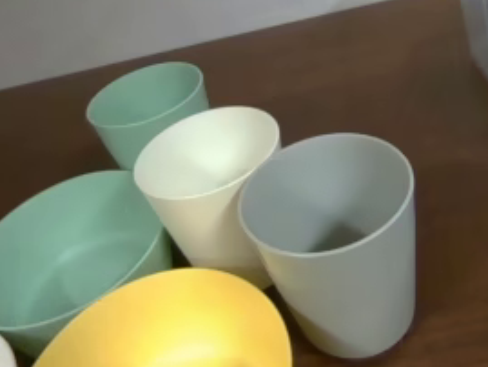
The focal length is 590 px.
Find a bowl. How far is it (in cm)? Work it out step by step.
Location: (169, 358)
Endpoints: (48, 349), (289, 349)
Apparent size = 289 - 48 = 241 px
True size ≈ 10.8 cm
Distance = focal length * true size / apparent size = 590 * 10.8 / 241 = 26.4 cm
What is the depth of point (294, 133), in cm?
44.6
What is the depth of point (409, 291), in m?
0.260
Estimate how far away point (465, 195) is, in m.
0.342
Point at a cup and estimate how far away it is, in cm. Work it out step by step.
Location: (327, 200)
Endpoints: (327, 135), (327, 351)
Apparent size = 351 - 135 = 216 px
True size ≈ 9.8 cm
Distance = focal length * true size / apparent size = 590 * 9.8 / 216 = 26.8 cm
